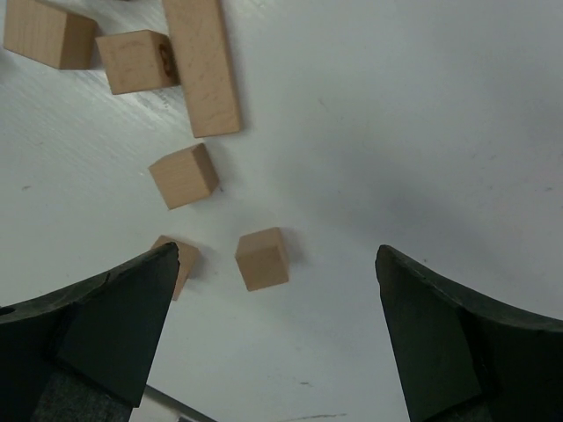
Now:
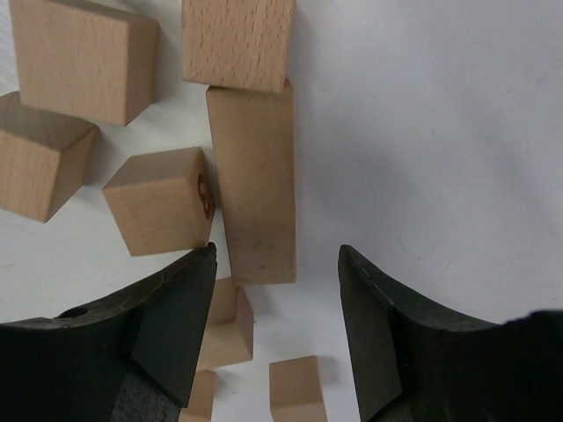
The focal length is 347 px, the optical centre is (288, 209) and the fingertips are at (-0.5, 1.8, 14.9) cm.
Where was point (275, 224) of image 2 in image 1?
[216, 76]
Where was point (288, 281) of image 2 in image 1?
[234, 131]
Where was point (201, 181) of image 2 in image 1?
[163, 49]
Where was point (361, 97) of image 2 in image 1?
out of view
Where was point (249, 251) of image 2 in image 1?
[201, 101]
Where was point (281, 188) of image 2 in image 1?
[216, 45]
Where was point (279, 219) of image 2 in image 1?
[218, 72]
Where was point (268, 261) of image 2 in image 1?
[216, 109]
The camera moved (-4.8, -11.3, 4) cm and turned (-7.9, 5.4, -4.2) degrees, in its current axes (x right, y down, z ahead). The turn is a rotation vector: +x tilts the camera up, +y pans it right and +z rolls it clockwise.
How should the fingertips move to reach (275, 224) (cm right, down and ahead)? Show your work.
In image 1: (216, 76)
Lens distortion: small
Corrected for the turn = (216, 76) rotated by (7.9, -5.4, 4.2) degrees = (188, 7)
Parallax in y = 7 - 224 = -217 px
Pixels from centre = 7 - 209 = -202 px
Depth = (focal length * move down - pixels from centre * move ahead) / parallax = (347 * (-11.3) - (-202) * 4) / (-217) = (-3921.1 - (-808)) / (-217) = -3113.1 / (-217) = 14.3 cm
Right of the camera = (x - centre x) * depth / focal length = (275 - 288) * 14.3 / 347 = -0.5 cm
Down from the camera = (y - centre y) * depth / focal length = (224 - 209) * 14.3 / 347 = 0.6 cm
Offset = (right, down, depth) - fingertips = (-0.5, 0.6, 14.3) - (-0.5, 1.8, 14.9) = (0.0, -1.2, -0.6) cm
Between the fingers? maybe
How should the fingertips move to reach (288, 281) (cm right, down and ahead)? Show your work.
In image 1: (234, 131)
Lens distortion: small
Corrected for the turn = (234, 131) rotated by (7.9, -5.4, 4.2) degrees = (205, 71)
Parallax in y = 71 - 281 = -210 px
Pixels from centre = 71 - 209 = -138 px
Depth = (focal length * move down - pixels from centre * move ahead) / parallax = (347 * (-11.3) - (-138) * 4) / (-210) = (-3921.1 - (-552)) / (-210) = -3369.1 / (-210) = 16.0 cm
Right of the camera = (x - centre x) * depth / focal length = (288 - 288) * 16.0 / 347 = 0.0 cm
Down from the camera = (y - centre y) * depth / focal length = (281 - 209) * 16.0 / 347 = 3.3 cm
Offset = (right, down, depth) - fingertips = (0.0, 3.3, 16.0) - (-0.5, 1.8, 14.9) = (0.5, 1.5, 1.1) cm
Between the fingers? maybe
